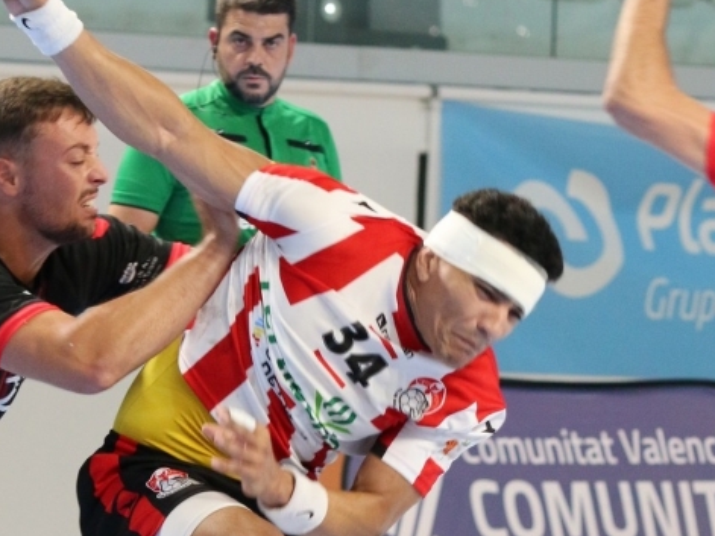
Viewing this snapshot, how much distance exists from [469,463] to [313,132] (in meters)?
2.71

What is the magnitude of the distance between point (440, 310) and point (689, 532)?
6.48 metres

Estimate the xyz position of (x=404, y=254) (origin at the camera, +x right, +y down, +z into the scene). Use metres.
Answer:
(0.11, -0.03, 7.29)

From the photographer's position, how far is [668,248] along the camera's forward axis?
1332cm

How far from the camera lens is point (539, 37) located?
14047 mm

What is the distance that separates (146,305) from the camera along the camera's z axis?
6811mm

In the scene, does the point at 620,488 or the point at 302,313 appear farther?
the point at 620,488

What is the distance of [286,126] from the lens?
10.4 metres

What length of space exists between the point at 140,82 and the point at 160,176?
9.60ft

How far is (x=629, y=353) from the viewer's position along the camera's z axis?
13.2 metres

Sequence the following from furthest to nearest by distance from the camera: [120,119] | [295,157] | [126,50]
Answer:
1. [126,50]
2. [295,157]
3. [120,119]

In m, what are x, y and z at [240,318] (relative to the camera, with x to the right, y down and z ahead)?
(-0.28, 0.12, 7.41)

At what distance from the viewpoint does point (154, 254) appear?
26.5ft

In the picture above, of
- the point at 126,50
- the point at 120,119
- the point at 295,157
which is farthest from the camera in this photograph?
the point at 126,50

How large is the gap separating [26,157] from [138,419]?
0.74 meters

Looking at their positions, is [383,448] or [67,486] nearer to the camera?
[383,448]

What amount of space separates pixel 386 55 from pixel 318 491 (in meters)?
6.57

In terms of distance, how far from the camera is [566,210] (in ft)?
42.9

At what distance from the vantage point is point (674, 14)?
14579 millimetres

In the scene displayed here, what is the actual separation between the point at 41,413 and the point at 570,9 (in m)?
3.60

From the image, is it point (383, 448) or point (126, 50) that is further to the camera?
point (126, 50)

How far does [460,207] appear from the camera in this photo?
7094 millimetres

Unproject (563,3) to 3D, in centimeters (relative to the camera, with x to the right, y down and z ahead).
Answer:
(96, -122, 1417)
